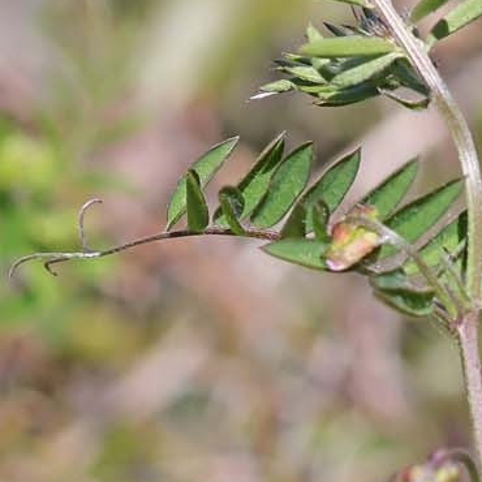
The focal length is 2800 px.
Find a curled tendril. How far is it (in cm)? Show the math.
Location: (98, 252)
Edge pixels: (12, 262), (207, 228)
Size in pixels = √((207 - 12)² + (262 - 228)²) = 198 px
Actual size ≈ 1.5 cm
Depth = focal length · actual size / size in pixels = 2800 · 1.5 / 198 = 21.2 cm
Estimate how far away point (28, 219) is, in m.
0.311
